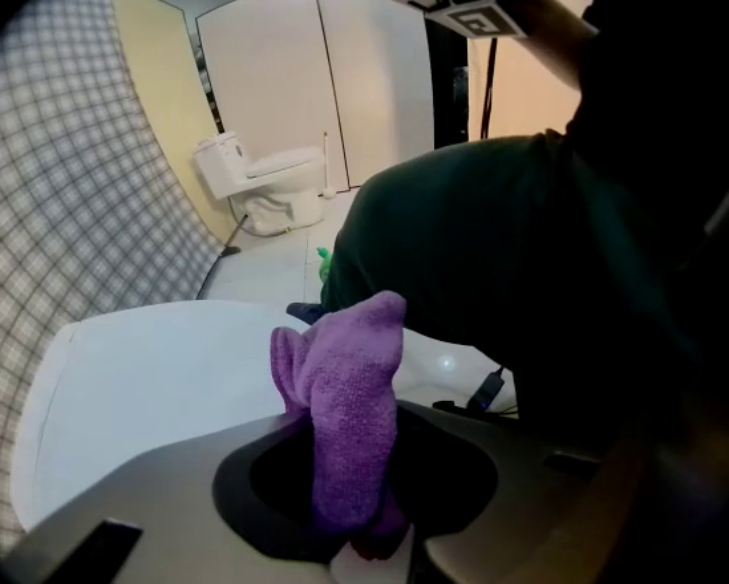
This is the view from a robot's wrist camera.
Locate a purple microfibre cloth and estimate the distance from the camera (centimetres).
Answer:
column 347, row 409, 8.1 cm
How far is the spot at pixel column 258, row 209 located from the spot at pixel column 417, row 348? (in centimetres) Digits only.
Answer:
125.3
Camera-to-spot at pixel column 292, row 420 range? (in centimetres) Digits only.
Answer:
8.2
